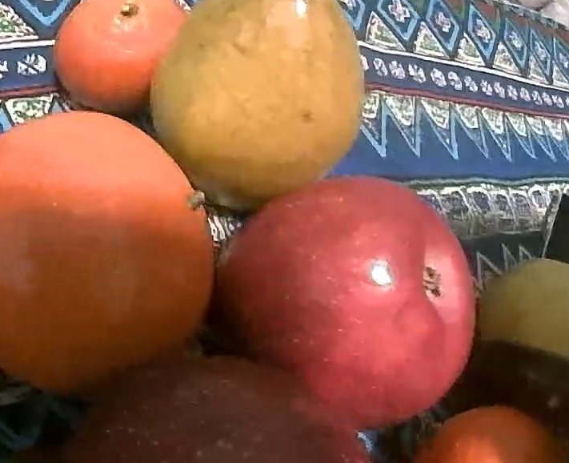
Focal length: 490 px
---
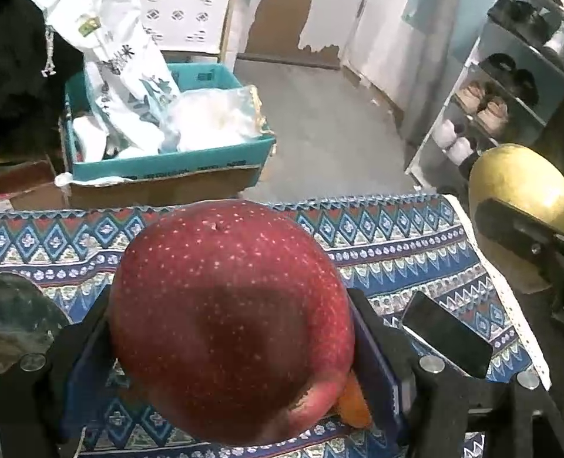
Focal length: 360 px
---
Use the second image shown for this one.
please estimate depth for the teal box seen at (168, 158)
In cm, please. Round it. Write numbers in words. fifty-three centimetres
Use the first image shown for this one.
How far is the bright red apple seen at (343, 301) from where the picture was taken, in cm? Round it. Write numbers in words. ten centimetres
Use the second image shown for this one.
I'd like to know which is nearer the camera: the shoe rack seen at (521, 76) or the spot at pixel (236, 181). the spot at pixel (236, 181)
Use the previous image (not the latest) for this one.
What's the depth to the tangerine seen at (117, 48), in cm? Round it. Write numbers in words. fourteen centimetres
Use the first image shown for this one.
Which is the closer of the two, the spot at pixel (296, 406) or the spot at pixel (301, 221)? the spot at pixel (296, 406)
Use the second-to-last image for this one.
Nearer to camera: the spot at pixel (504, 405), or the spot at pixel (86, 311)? the spot at pixel (86, 311)
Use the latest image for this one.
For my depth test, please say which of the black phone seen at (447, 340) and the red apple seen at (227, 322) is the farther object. the black phone
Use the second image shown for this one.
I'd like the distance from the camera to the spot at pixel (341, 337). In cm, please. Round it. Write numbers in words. nine centimetres
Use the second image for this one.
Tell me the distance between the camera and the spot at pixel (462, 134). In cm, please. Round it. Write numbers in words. one hundred twelve centimetres
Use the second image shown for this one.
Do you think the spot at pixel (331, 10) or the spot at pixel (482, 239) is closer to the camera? the spot at pixel (482, 239)
